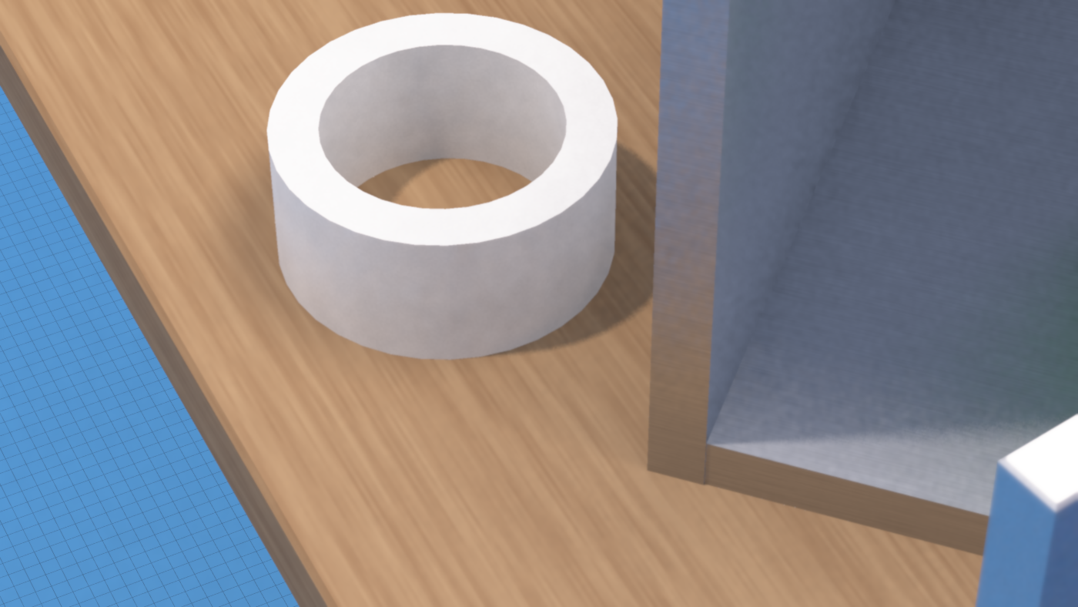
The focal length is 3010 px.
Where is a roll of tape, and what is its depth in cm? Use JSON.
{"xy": [450, 255], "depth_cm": 88.4}
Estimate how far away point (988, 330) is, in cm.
89.9
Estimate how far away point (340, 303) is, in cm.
91.2
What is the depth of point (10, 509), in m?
1.691
